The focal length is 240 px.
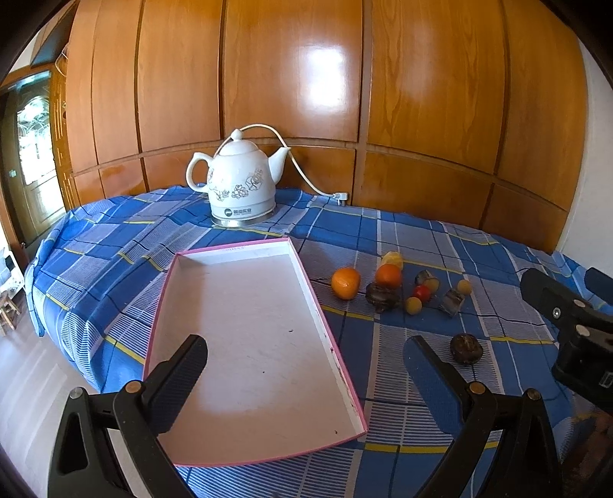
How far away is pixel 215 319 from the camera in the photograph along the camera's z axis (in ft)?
0.883

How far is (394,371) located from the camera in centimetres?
22.0

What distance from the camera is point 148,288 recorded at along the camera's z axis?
0.315 metres

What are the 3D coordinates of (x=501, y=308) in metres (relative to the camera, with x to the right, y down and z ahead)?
(0.337, 0.070, 0.294)

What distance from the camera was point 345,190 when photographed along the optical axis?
596 millimetres

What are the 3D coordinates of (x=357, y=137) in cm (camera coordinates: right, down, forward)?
(13.2, -32.2, 51.2)

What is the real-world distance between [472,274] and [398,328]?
23.3cm

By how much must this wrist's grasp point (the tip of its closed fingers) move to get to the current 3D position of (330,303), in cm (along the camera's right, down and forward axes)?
(3.4, 1.2, 17.2)

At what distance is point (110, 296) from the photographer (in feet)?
0.850

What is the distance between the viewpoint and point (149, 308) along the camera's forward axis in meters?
0.277

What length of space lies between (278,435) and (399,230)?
0.455 metres

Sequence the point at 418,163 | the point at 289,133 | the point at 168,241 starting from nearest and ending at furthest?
the point at 168,241, the point at 418,163, the point at 289,133

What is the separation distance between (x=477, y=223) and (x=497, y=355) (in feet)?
1.526

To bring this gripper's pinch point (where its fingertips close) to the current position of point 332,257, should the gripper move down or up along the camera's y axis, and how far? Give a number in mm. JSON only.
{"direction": "up", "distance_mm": 52}

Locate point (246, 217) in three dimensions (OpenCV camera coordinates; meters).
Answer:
(-0.120, -0.105, 0.472)

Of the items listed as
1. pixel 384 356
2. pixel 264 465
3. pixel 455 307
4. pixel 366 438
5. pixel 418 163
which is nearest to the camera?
pixel 264 465

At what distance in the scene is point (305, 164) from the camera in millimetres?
580

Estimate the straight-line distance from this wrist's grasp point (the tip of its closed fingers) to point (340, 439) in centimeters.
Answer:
12.0

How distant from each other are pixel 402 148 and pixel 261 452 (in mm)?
629

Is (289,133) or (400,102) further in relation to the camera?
(289,133)

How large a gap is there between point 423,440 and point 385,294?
18.0 cm

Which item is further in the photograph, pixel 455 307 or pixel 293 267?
pixel 293 267

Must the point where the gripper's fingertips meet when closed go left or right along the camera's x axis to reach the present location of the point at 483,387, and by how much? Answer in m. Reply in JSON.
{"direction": "right", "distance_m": 0.064}

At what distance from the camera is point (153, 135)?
600 mm

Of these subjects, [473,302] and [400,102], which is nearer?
[473,302]

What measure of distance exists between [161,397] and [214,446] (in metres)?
0.143

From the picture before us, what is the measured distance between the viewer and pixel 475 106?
360 millimetres
